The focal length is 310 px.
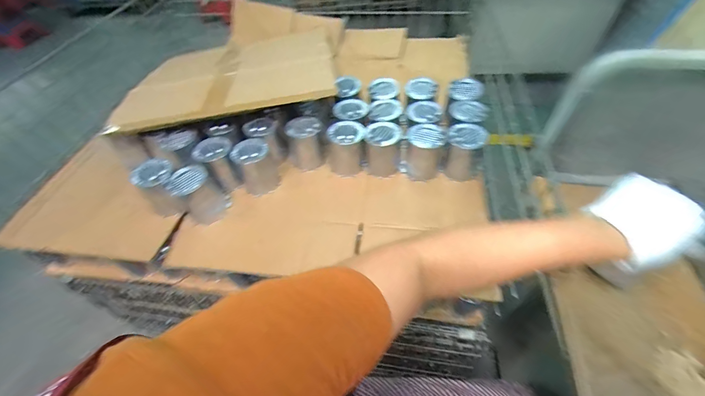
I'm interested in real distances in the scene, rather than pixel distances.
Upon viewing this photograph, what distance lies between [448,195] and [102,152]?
0.881 m

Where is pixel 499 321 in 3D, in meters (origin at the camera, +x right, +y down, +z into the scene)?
(0.464, 0.390, 0.974)

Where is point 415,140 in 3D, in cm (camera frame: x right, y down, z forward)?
(14.6, -13.3, 71.5)

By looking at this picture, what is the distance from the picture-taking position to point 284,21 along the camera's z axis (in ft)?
3.697

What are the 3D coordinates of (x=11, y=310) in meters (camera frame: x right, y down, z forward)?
(-1.500, 0.496, 1.361)

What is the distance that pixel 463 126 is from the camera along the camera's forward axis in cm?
73.5

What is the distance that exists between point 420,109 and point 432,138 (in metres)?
0.122

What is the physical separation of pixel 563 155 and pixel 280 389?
650 mm

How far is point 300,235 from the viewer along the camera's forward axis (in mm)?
687

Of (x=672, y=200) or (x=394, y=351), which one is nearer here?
(x=672, y=200)

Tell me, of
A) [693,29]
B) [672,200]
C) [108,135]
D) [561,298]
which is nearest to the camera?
[672,200]

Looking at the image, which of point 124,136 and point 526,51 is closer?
point 124,136

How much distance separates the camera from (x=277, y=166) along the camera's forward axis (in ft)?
2.744

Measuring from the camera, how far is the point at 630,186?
334mm

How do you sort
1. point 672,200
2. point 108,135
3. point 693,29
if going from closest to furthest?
point 672,200
point 108,135
point 693,29

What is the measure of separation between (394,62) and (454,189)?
1.739 feet

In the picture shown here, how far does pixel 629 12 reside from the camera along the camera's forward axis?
5.053ft

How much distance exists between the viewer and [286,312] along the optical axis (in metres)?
0.198

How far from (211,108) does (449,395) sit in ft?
2.646

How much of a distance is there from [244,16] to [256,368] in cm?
112.1

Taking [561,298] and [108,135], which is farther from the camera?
[108,135]

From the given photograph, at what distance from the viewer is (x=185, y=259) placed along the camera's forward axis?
0.719m

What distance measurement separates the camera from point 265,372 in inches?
6.49
